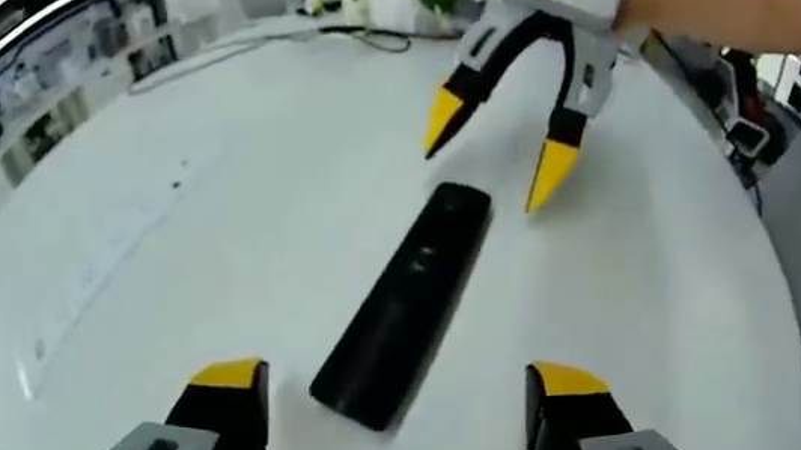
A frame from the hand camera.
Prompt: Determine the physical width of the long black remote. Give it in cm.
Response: 3.9

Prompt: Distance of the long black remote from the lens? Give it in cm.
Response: 12.0

